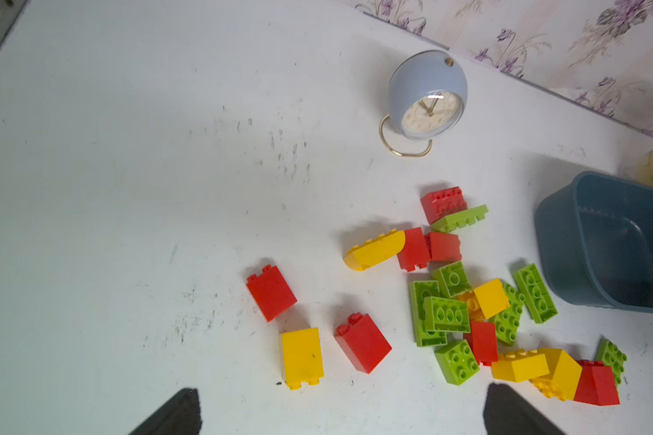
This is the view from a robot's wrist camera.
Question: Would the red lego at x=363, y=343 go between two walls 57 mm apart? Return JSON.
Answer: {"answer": true}

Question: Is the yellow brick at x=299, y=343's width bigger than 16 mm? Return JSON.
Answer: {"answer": true}

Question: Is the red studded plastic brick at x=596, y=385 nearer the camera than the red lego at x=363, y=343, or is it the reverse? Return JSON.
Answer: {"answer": "red lego"}

